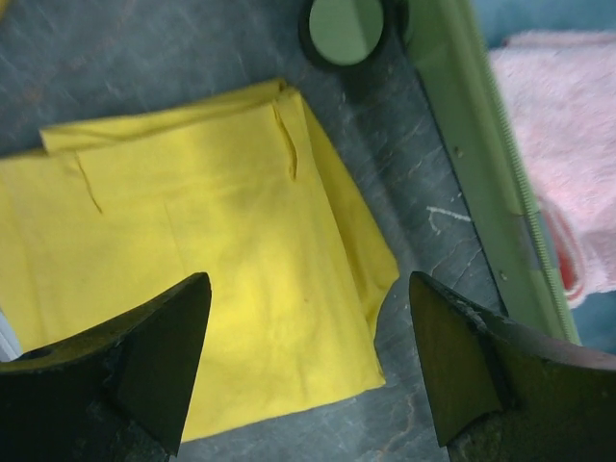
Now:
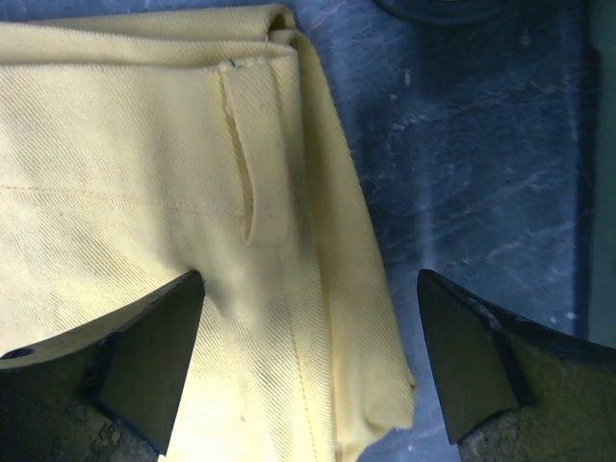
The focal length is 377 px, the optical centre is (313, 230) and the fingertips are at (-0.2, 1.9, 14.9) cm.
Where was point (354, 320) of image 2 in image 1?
[352, 221]
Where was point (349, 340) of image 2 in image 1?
[353, 235]
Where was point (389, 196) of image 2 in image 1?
[350, 156]
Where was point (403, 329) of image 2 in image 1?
[379, 225]
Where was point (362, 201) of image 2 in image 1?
[340, 161]
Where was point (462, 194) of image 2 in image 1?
[386, 145]
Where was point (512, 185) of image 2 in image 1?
[407, 134]
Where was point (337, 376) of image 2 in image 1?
[352, 258]
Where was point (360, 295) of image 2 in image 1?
[351, 207]
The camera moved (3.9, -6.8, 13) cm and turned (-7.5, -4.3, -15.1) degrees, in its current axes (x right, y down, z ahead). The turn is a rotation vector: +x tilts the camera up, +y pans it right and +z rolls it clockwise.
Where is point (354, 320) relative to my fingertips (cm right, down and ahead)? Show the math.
Same point in image 1: (352, 221)
Lens distortion: small
Without the rotation = (352, 221) rotated by (7.5, 4.3, 15.1) degrees = (389, 186)
Disparity in y = 186 - 320 = -134 px
Pixels from centre = 186 - 230 = -44 px
Depth = (focal length × move down - pixels from centre × move ahead) / disparity = (377 × (-6.8) - (-44) × 13) / (-134) = (-2563.6 - (-572)) / (-134) = -1991.6 / (-134) = 14.9 cm
Right of the camera = (x - centre x) × depth / focal length = (354 - 313) × 14.9 / 377 = 1.6 cm
Down from the camera = (y - centre y) × depth / focal length = (320 - 230) × 14.9 / 377 = 3.6 cm
From the fingertips = (right, down, depth) - fingertips = (1.6, 3.6, 14.9) - (-0.2, 1.9, 14.9) = (1.8, 1.7, 0.0) cm
Would the fingertips close on that exact spot? maybe
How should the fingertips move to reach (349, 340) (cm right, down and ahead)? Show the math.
Same point in image 1: (353, 235)
Lens distortion: small
Without the rotation = (353, 235) rotated by (7.5, 4.3, 15.1) degrees = (386, 200)
Disparity in y = 200 - 340 = -140 px
Pixels from centre = 200 - 230 = -30 px
Depth = (focal length × move down - pixels from centre × move ahead) / disparity = (377 × (-6.8) - (-30) × 13) / (-140) = (-2563.6 - (-390)) / (-140) = -2173.6 / (-140) = 15.5 cm
Right of the camera = (x - centre x) × depth / focal length = (349 - 313) × 15.5 / 377 = 1.5 cm
Down from the camera = (y - centre y) × depth / focal length = (340 - 230) × 15.5 / 377 = 4.5 cm
From the fingertips = (right, down, depth) - fingertips = (1.5, 4.5, 15.5) - (-0.2, 1.9, 14.9) = (1.7, 2.6, 0.6) cm
Would the fingertips close on that exact spot? no
